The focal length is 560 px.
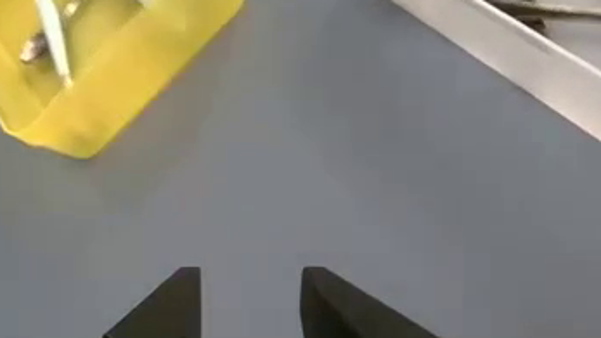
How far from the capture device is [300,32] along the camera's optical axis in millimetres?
372

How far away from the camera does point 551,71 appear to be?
26.8cm

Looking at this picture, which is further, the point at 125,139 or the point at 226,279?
the point at 125,139

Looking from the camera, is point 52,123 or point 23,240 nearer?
point 52,123

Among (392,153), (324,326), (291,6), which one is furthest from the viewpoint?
(291,6)

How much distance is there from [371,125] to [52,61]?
262 millimetres

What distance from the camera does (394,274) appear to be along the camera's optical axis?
0.296 meters

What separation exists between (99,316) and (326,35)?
22.7 centimetres

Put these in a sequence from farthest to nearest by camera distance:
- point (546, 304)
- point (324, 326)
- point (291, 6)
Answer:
point (291, 6) → point (546, 304) → point (324, 326)

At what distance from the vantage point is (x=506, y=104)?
1.024 ft

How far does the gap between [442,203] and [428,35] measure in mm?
101

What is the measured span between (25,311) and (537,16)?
0.359 m

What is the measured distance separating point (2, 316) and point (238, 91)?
227 mm

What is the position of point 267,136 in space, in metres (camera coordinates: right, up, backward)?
(-0.021, 0.020, -0.351)

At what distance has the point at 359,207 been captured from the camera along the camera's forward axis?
316 millimetres

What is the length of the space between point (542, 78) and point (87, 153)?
0.912 ft

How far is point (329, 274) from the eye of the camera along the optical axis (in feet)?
0.338

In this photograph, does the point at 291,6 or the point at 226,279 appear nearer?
the point at 226,279

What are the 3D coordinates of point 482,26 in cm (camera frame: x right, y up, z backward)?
(8.4, 6.7, -28.8)

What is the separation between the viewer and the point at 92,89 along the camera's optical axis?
0.341m

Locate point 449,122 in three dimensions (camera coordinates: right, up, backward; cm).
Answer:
(7.7, 2.4, -31.8)

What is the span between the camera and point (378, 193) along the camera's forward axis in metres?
0.315

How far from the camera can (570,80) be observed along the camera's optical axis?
0.261 metres
